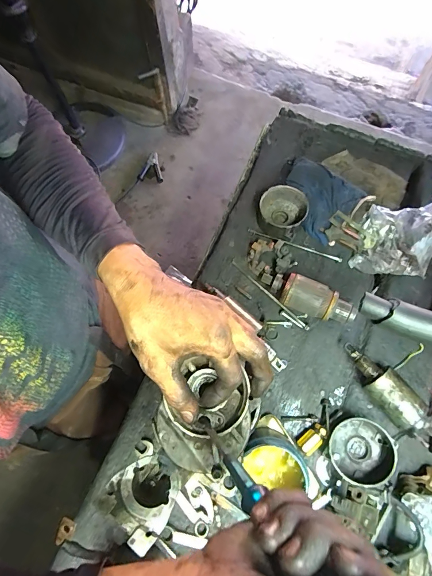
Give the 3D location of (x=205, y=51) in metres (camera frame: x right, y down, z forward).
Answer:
(-0.069, -1.531, 2.196)

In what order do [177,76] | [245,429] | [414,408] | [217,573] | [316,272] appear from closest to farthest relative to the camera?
1. [217,573]
2. [245,429]
3. [414,408]
4. [316,272]
5. [177,76]

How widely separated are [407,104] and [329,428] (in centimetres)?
225.8

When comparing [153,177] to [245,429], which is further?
[153,177]

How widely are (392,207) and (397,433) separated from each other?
1.187 ft

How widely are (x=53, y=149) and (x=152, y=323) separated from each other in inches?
7.74

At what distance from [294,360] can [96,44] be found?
174.2 cm

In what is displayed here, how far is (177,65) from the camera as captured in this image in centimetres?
150.5

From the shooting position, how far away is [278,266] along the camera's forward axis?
21.93 inches

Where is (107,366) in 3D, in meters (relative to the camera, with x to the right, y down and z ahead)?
(-0.172, 0.124, 0.531)

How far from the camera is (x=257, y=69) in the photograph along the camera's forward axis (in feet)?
7.086

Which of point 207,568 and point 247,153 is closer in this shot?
point 207,568

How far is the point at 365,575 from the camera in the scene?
0.552 ft

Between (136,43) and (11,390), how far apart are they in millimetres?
1509

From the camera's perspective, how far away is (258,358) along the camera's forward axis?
302 millimetres

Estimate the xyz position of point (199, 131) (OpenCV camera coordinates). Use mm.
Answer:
(-82, -777, 1685)

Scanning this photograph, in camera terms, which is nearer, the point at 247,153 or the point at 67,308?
the point at 67,308

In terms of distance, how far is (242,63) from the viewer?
218.2cm

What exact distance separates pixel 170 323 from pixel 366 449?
373mm

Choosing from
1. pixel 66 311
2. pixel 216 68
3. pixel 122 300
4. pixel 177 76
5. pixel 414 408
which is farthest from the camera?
pixel 216 68

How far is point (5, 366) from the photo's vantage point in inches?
11.75

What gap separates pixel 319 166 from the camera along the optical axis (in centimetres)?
60.4

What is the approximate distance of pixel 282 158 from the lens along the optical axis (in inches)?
25.53
